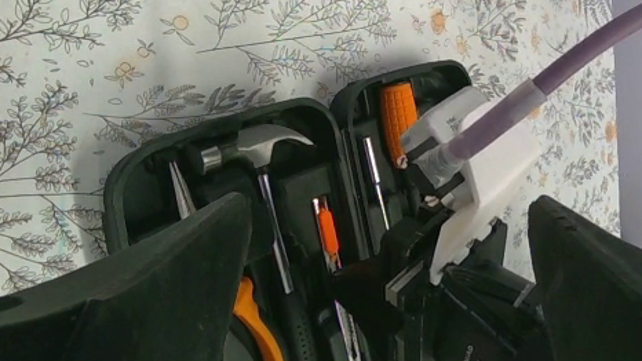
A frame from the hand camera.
Were the hammer at (254,145) moved across to the gripper's other side, would it appear left of the gripper in the image?
no
Sweeping the hammer at (254,145) closer to the orange handle at (398,99): fingers go on which side of the hammer at (254,145), right or left, in the camera view?
left
